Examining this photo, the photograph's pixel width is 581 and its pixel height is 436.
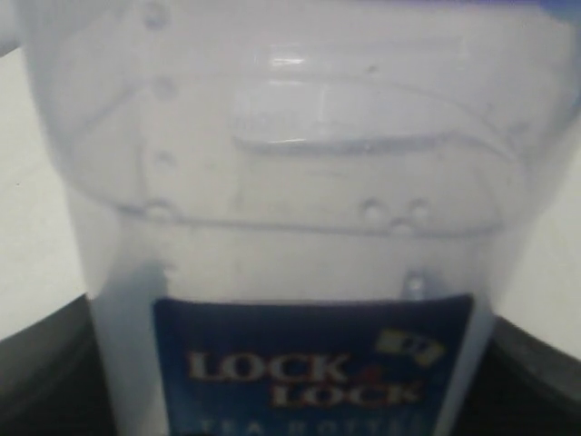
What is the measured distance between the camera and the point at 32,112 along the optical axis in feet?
1.23

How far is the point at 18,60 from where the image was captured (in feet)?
1.54

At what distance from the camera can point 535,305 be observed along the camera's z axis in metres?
0.20

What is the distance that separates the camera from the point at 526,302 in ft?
0.67

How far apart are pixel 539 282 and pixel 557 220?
0.05m

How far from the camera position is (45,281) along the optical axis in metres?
0.22

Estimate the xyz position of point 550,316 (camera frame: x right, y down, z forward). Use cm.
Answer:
(11.4, 5.2, 19.6)

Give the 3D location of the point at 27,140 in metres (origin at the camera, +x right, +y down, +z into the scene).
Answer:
(-0.195, -0.043, 0.338)

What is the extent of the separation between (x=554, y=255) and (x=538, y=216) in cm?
3.3

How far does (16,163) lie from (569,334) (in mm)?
338

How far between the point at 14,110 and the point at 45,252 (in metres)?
0.20

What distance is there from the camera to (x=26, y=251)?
9.41 inches

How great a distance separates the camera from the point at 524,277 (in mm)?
215

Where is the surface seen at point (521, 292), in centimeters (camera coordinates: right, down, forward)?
(10.7, 4.4, 20.7)

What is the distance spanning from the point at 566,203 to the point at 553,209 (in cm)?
1.2

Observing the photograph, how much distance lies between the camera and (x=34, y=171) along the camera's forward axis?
30.3cm

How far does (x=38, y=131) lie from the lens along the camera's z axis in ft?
1.14
